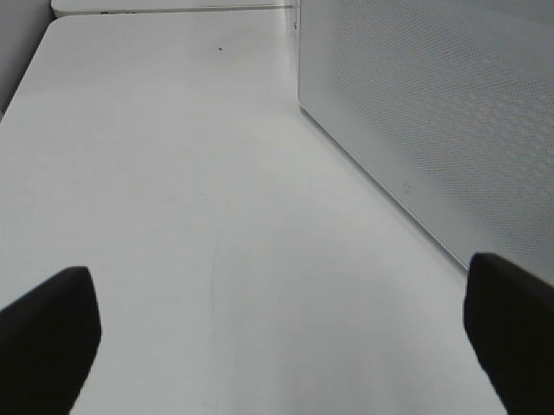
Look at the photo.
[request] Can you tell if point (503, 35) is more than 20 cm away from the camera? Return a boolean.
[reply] True
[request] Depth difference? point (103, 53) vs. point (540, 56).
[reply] 38.2 cm.
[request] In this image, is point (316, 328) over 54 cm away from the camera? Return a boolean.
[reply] False
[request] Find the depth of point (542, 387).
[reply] 9.3 cm.
